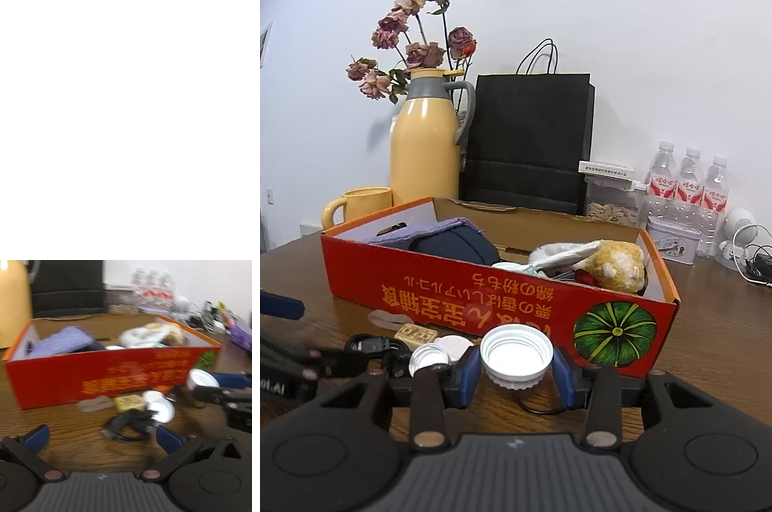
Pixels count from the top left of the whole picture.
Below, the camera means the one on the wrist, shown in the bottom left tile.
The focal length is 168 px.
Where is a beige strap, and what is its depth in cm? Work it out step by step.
Position in the image: (95, 404)
Opposite edges: (78, 408), (112, 400)
Size in the image = sqrt((112 - 78)**2 + (408 - 400)**2) = 35 px
Real size ~ 4.5 cm
Depth = focal length * real size / size in the image = 168 * 4.5 / 35 = 21.6 cm
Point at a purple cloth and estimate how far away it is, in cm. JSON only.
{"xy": [64, 342], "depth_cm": 22.6}
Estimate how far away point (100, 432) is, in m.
0.18
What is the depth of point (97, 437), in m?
0.17
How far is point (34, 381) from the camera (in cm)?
17.9
